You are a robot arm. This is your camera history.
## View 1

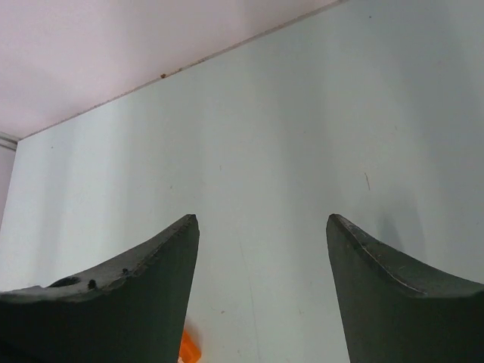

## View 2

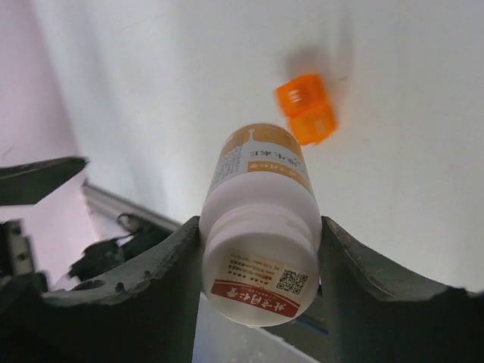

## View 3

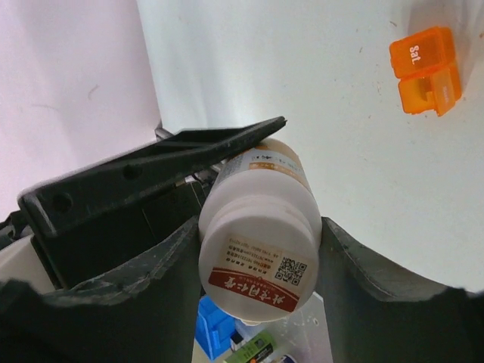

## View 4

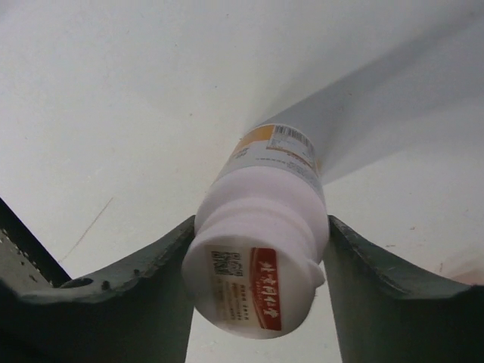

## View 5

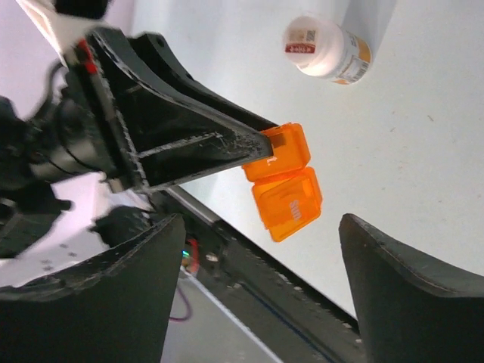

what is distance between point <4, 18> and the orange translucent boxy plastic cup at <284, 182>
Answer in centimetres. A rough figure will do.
approx. 58cm

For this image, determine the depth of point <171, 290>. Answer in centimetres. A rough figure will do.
approx. 13cm

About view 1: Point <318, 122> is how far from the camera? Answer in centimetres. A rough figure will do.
approx. 49cm

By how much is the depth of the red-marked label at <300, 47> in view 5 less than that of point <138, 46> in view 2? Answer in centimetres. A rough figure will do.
18cm

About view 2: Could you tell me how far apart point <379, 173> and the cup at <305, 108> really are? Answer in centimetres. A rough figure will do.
approx. 9cm

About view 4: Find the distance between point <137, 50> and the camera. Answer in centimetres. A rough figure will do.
approx. 18cm

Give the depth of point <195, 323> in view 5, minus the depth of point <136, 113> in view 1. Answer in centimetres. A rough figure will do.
-11cm

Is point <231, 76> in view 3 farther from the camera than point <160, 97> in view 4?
yes

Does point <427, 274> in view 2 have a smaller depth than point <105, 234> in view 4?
no

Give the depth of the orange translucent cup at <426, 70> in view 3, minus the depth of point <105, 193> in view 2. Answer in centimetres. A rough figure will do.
-50cm

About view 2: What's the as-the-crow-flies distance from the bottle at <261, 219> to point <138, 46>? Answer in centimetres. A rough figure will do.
approx. 43cm

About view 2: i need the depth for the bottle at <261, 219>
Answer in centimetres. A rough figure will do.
approx. 11cm

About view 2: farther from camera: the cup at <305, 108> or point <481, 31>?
the cup at <305, 108>

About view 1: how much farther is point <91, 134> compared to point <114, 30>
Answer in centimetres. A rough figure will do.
approx. 17cm

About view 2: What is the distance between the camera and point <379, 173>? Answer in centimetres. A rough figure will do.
approx. 28cm

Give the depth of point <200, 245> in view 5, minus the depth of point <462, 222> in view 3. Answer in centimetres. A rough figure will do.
27cm

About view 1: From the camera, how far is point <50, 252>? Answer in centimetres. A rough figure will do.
approx. 70cm

